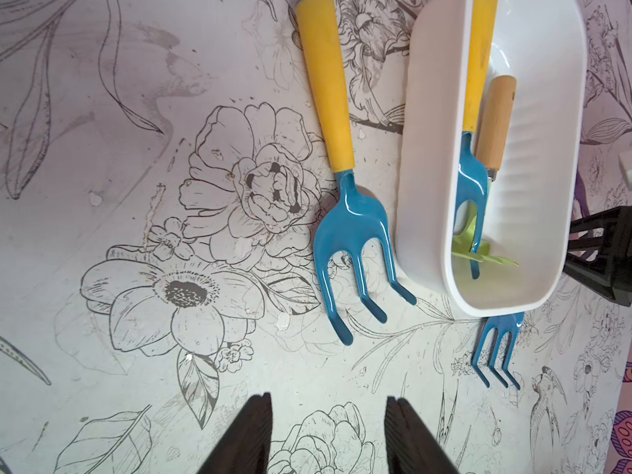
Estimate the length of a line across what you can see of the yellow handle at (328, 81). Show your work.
True size ≈ 2.3 cm
Opposite edges: (310, 85), (345, 79)
Apparent size = √((345 - 310)² + (85 - 79)²) = 36 px
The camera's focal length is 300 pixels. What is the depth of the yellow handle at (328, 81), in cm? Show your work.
Distance from the camera = focal length · true size / apparent size = 300 · 2.3 / 36 = 19.2 cm
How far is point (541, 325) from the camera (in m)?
0.39
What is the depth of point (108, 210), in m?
0.16
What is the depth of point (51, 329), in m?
0.15
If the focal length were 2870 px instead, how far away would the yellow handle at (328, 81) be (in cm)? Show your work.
Distance from the camera = focal length · true size / apparent size = 2870 · 2.3 / 36 = 183.4 cm
